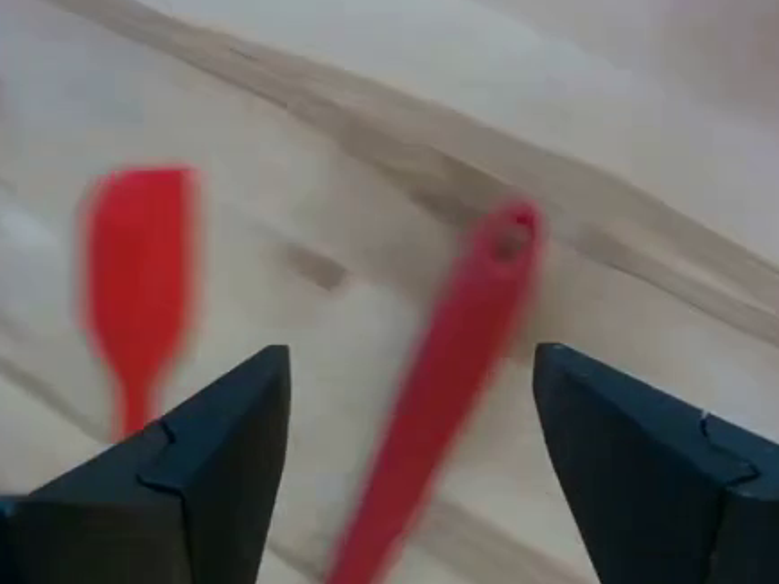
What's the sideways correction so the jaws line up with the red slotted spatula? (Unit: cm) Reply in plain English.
About 1.0 centimeters right.
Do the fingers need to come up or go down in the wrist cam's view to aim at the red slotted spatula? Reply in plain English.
Go down to aim at the red slotted spatula.
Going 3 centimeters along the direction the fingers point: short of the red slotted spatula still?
yep
